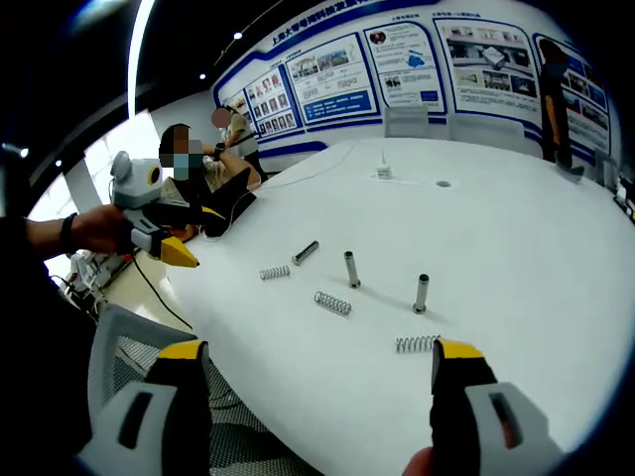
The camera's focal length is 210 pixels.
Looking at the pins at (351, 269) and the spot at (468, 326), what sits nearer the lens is the spot at (468, 326).
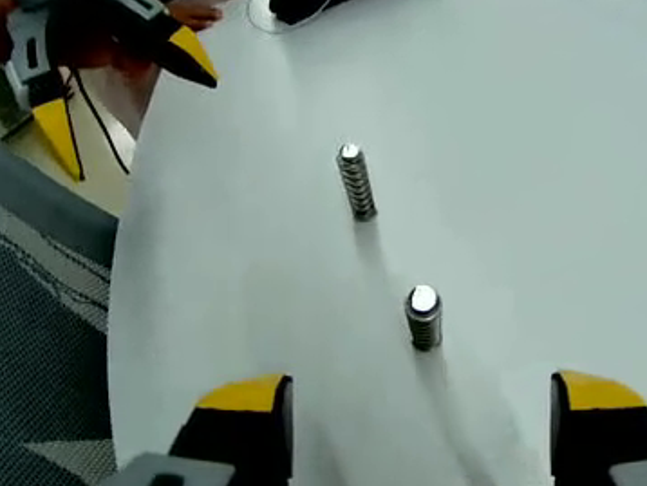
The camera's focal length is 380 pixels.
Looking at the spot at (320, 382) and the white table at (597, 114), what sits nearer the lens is the spot at (320, 382).
